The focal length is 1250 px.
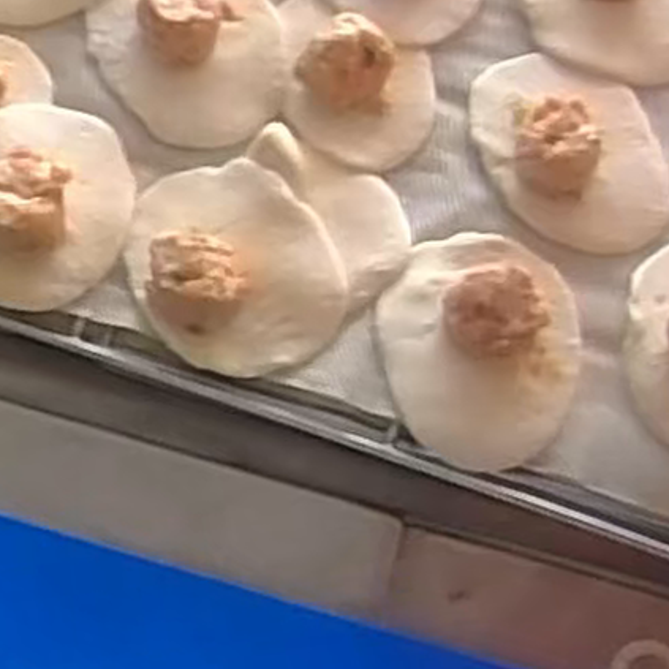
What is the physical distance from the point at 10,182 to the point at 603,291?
0.889 ft

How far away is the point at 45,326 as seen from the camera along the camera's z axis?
0.555 meters

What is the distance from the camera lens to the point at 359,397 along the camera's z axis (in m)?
0.548

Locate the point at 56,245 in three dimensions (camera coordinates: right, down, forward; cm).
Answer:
(-12.7, -4.0, 56.1)

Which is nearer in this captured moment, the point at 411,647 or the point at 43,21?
the point at 411,647

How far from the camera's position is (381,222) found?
0.569 meters

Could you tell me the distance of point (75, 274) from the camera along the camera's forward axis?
558 millimetres

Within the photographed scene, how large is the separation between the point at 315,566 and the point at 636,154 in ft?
0.801

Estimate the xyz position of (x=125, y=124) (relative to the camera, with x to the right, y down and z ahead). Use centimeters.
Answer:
(-10.0, -10.0, 58.9)

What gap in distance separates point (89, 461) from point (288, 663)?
0.427ft

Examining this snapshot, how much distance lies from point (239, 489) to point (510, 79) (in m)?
0.234

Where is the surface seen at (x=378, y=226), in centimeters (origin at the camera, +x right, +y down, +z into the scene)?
(2.0, -4.9, 56.8)

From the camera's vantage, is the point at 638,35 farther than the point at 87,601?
Yes

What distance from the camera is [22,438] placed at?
1.883 feet

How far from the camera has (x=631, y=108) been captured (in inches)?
23.43

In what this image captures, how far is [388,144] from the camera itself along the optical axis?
58.5 centimetres

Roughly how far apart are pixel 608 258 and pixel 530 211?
0.136ft

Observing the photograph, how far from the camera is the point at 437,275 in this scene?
22.13 inches

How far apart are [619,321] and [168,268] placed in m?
0.204

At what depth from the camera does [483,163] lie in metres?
0.588

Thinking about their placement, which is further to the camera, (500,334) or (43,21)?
(43,21)
